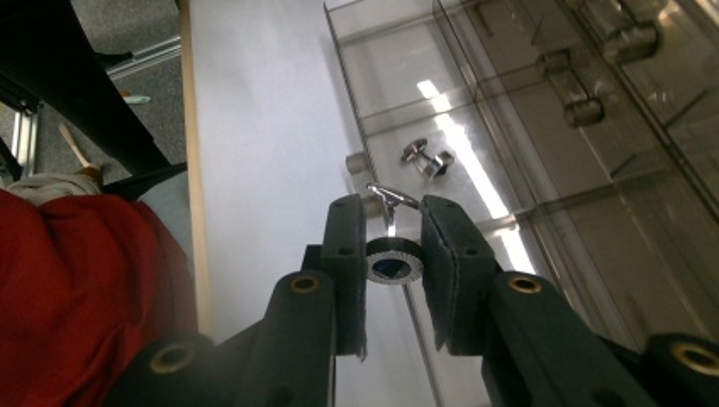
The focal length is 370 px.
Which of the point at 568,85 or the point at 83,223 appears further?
the point at 83,223

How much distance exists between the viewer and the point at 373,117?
0.213 m

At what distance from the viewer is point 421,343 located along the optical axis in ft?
0.540

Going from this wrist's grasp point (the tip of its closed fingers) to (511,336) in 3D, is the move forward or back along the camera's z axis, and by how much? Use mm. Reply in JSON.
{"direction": "back", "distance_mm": 54}

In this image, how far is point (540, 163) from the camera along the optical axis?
0.186 metres

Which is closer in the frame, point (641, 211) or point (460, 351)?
point (460, 351)

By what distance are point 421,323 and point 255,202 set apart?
0.359ft

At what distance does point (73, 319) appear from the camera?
24.8 centimetres

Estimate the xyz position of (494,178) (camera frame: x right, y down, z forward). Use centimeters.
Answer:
(6.9, -1.2, 18.7)

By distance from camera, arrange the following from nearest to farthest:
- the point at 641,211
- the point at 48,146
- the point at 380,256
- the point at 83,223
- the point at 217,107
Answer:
the point at 380,256 → the point at 641,211 → the point at 217,107 → the point at 83,223 → the point at 48,146

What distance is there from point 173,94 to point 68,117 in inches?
32.67

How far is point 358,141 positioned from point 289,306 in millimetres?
158

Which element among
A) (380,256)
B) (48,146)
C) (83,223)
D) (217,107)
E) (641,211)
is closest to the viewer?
(380,256)

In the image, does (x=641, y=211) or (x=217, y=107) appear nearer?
(x=641, y=211)

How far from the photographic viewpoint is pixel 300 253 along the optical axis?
190 mm

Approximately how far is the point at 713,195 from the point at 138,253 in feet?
1.118

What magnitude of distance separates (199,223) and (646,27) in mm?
211

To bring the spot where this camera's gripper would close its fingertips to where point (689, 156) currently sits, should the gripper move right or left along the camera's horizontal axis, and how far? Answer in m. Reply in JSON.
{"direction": "right", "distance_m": 0.086}

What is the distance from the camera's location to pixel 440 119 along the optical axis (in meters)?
0.205

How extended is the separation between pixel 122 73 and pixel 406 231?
1396mm

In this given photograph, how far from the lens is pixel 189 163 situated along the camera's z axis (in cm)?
22.6

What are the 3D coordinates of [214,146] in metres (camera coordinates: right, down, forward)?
(-0.089, -0.035, 0.226)

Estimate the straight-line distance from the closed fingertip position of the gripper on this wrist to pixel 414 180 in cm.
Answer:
8.6

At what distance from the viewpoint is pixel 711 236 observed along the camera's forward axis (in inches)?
4.21

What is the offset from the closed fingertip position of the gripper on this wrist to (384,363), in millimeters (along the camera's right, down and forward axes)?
(2, 65, 52)

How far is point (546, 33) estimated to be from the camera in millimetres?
157

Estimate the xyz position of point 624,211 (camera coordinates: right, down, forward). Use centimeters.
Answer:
(12.4, 0.4, 17.0)
